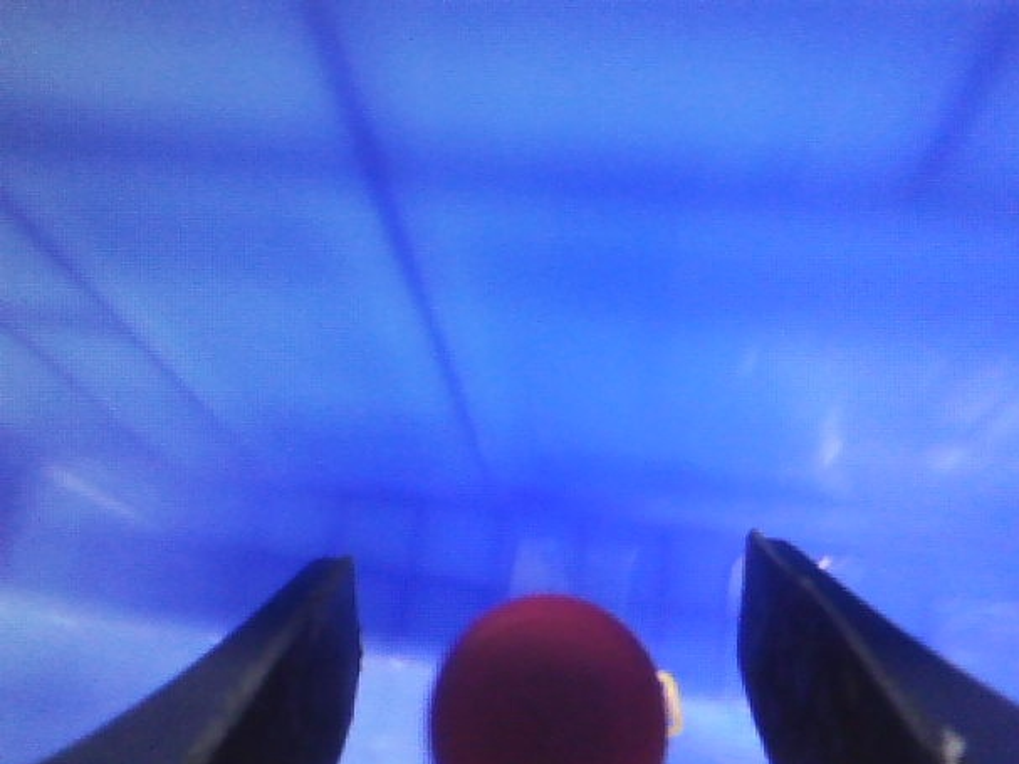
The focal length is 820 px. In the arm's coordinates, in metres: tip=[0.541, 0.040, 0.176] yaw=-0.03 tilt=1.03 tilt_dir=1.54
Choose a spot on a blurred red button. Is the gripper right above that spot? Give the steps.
Blurred red button: at (541, 702)
Going straight down, the gripper lands at: (554, 689)
Offset right in the image: about -0.003 m
Offset up in the image: about -0.002 m
Image right, in the arm's axes = (cos(yaw), sin(yaw)) = (cos(-0.03), sin(-0.03)) = (1.000, -0.030)
Image up, in the arm's axes = (-sin(yaw), cos(yaw)) = (0.030, 1.000)
Move = offset right * image right + offset up * image up = -0.003 * (1.000, -0.030) + (-0.002) * (0.030, 1.000) = (-0.003, -0.002) m
New position = tip + move = (0.541, 0.040) + (-0.003, -0.002) = (0.538, 0.038) m
Distance to move = sqrt((-0.003)^2 + (-0.002)^2) = 0.004 m
Lined up (within 0.02 m)? 0.004 < 0.02, so yes
